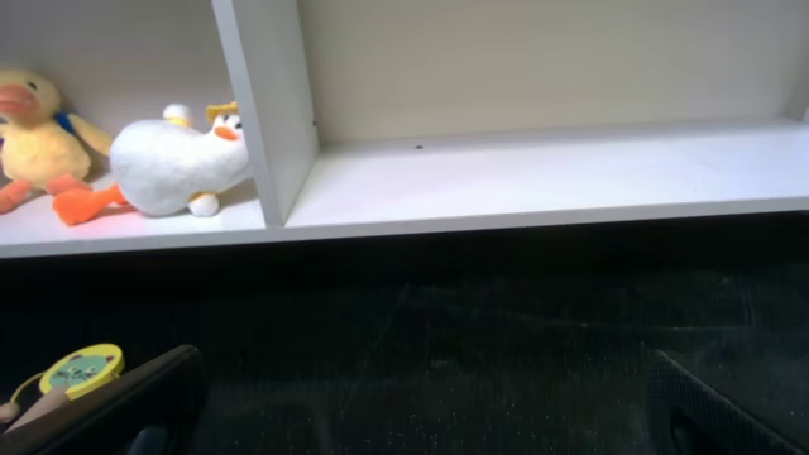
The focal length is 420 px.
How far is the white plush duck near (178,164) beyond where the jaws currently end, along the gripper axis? 21.8 cm.
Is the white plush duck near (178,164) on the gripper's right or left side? Left.
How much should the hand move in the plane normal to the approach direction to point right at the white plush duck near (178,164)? Left by 17.1 cm, then down by 2.8 cm.
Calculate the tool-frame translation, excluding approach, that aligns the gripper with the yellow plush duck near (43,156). Left by 33.2 cm, then down by 4.3 cm.
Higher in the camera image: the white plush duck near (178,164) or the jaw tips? The white plush duck near (178,164).
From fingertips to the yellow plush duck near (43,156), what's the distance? 43.8 cm.
